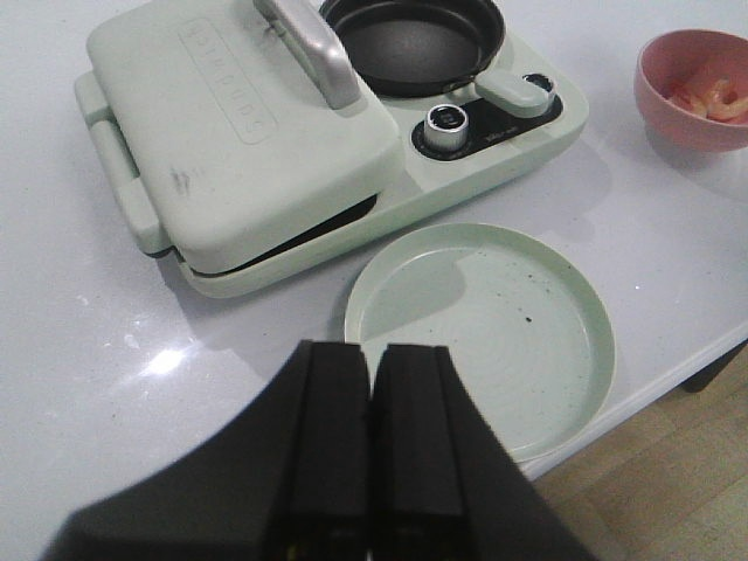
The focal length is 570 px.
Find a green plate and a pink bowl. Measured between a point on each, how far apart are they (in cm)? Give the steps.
Green plate: at (482, 291), depth ≈ 43.2 cm
Pink bowl: at (697, 57), depth ≈ 54.7 cm
Gap in the image plane ≈ 31.0 cm
Depth gap = 54.7 - 43.2 = 11.5 cm
Distance = √(gap in the image plane² + depth gap²) = √(31.0² + 11.5²) = 33.1 cm
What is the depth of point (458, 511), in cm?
7.1
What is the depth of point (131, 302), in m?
0.43
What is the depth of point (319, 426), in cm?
8.8
